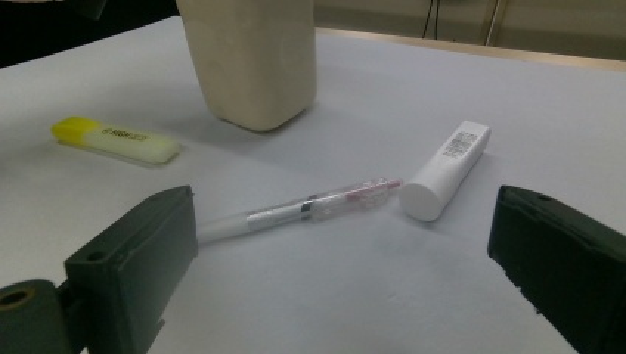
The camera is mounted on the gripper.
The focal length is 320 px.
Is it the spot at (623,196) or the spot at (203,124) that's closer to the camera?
spot at (623,196)
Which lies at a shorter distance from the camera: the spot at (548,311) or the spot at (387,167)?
spot at (548,311)
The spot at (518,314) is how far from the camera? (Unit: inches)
5.4
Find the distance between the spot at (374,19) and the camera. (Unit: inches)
58.1
